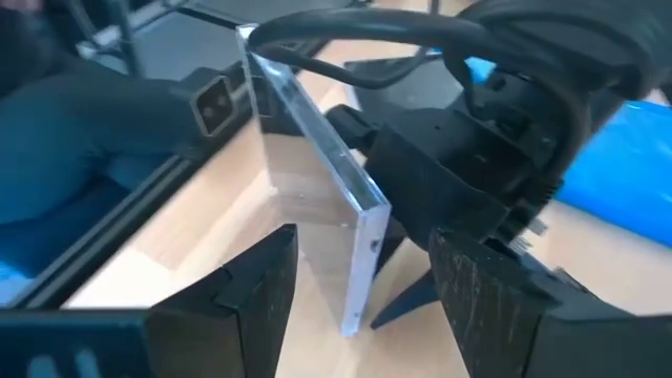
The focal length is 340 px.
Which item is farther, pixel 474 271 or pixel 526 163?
pixel 526 163

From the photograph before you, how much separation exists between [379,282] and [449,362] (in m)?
0.063

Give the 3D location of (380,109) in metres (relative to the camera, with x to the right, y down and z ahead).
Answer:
(0.042, -0.078, 0.335)

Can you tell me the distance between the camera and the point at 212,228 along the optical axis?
0.257 metres

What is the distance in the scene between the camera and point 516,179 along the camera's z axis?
0.111 meters

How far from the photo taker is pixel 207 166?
0.966 ft

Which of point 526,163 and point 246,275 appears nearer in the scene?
point 246,275

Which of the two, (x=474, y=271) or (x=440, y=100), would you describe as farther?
(x=440, y=100)

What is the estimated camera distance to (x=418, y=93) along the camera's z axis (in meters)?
0.351

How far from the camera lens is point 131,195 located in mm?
264

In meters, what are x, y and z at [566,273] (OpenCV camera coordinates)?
(0.156, 0.057, 0.231)

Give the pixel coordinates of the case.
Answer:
[316,179]

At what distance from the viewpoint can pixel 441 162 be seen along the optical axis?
0.116 metres

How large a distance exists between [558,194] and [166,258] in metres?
0.312

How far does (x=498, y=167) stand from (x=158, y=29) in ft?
6.590

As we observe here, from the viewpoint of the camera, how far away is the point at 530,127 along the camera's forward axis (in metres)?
0.130

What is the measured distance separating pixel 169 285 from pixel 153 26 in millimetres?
1918

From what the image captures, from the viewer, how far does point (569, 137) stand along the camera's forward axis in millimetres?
123
